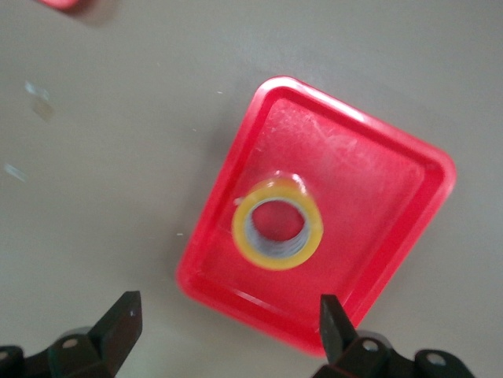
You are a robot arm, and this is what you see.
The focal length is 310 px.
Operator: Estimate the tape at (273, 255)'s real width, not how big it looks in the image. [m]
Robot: 0.114 m
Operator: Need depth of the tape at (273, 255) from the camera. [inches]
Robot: 15.7 in
